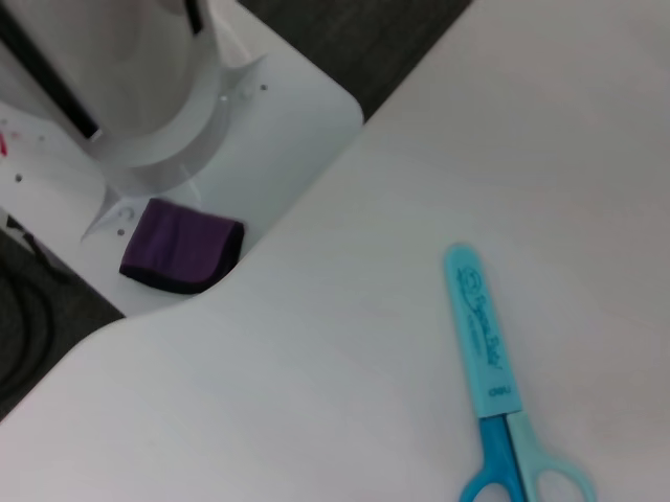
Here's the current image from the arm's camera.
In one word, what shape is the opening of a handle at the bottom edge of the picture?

Round

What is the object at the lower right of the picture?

Scissors with a blade cover

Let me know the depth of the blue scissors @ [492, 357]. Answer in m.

I'd estimate 0.252 metres.

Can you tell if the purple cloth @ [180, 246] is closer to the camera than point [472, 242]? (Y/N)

N

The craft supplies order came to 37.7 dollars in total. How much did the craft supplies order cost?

The craft supplies order cost 37.7 dollars.

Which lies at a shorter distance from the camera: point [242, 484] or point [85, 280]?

Point [242, 484] is closer.

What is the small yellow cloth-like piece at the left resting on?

It's purple, not yellow; it's on a white surface.

